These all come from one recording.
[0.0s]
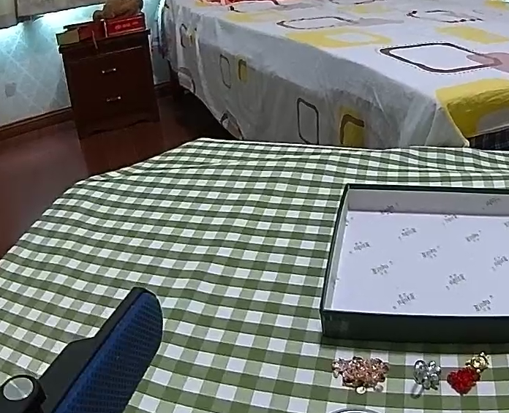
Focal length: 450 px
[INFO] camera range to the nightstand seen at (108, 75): 209 centimeters.
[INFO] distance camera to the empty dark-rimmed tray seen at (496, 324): 32 centimeters.
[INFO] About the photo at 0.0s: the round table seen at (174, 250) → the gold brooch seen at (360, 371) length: 26 centimeters.
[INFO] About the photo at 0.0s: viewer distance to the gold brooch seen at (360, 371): 33 centimeters.
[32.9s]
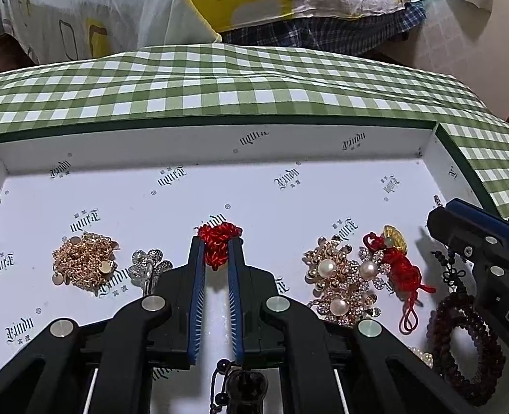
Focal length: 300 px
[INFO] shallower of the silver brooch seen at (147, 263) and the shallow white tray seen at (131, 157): The silver brooch.
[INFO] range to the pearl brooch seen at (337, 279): 14 centimeters.
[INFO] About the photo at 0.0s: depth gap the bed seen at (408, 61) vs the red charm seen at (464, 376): 54 centimeters.
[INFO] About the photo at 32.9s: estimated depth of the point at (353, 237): 17 centimeters.
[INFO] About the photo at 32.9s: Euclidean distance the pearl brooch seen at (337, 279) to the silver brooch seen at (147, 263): 9 centimeters.
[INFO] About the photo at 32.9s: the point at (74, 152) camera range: 16 centimeters.
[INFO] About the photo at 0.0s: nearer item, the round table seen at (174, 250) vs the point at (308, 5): The round table seen at (174, 250).
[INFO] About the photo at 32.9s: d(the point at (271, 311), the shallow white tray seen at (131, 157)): 13 centimeters.
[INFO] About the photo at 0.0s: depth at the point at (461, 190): 49 centimeters.
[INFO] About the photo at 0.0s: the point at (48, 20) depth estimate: 214 centimeters.
